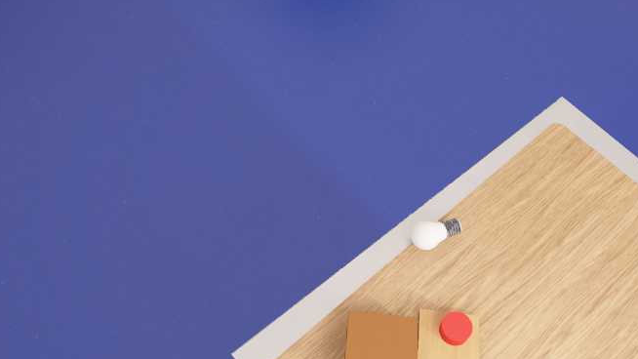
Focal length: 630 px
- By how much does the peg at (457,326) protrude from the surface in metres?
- 0.023 meters
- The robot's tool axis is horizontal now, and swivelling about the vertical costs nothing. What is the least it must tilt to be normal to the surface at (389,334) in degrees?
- 74 deg
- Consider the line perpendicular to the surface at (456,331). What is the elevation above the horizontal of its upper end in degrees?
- 90 deg
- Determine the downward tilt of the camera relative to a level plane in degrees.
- 60 deg
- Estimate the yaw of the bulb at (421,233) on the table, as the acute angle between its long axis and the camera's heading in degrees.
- 71 deg
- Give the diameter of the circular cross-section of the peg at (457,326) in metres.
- 0.043 meters
